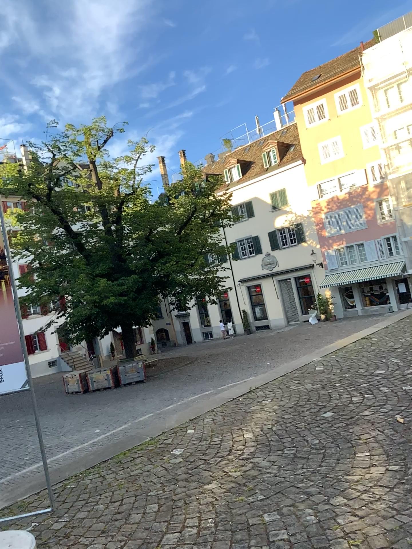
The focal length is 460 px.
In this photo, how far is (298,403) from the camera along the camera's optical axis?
4.47 meters

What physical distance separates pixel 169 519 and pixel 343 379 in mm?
2817

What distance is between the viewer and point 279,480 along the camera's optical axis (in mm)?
2934

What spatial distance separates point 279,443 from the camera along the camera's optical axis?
356cm

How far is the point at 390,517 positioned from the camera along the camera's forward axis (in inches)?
92.4

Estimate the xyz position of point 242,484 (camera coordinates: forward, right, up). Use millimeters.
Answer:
(2975, 243, -1400)

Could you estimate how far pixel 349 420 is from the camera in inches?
148

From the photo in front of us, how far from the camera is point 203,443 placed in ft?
12.7

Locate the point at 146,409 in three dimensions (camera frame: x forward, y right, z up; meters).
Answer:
(4.96, -0.64, -1.52)

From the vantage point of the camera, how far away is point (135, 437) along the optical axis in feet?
14.0

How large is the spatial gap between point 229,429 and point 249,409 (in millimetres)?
496

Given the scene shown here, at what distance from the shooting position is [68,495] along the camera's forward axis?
3.31 metres

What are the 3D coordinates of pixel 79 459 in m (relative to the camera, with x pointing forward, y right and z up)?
(3.68, -1.01, -1.53)

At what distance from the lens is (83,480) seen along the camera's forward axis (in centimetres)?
350
